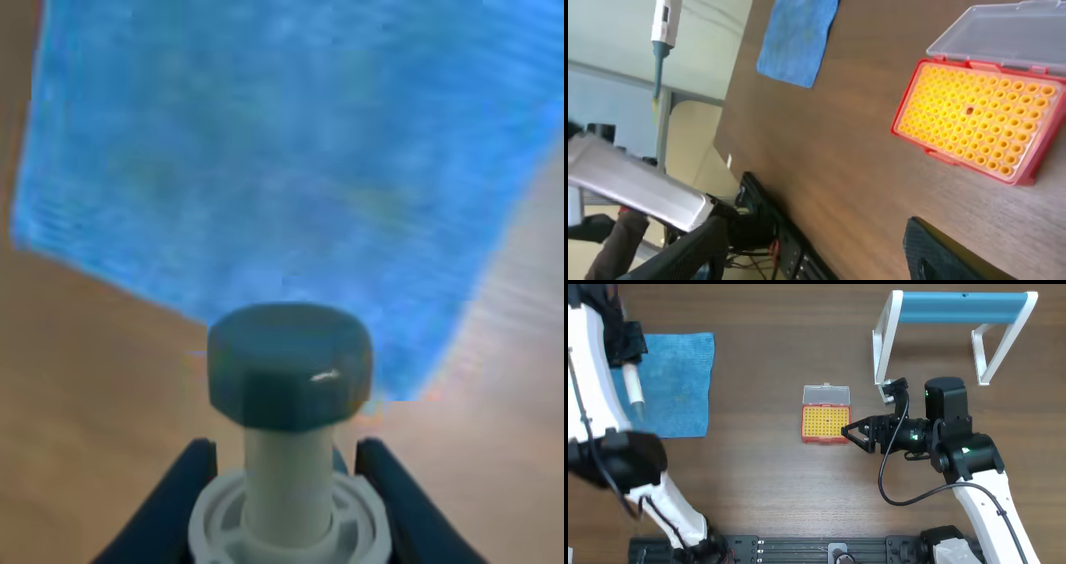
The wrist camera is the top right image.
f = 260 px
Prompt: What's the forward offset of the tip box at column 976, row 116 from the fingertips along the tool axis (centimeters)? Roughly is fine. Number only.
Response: 13

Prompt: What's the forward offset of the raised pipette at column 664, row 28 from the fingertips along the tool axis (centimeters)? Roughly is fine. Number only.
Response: 34

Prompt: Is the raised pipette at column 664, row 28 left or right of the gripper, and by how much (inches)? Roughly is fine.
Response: left: 9

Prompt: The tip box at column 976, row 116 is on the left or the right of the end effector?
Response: right

